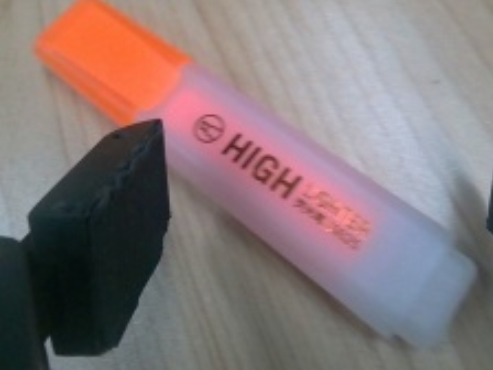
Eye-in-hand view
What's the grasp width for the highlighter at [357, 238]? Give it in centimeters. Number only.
2.4
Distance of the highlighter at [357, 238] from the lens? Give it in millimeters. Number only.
99
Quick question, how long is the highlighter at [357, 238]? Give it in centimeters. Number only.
12.0
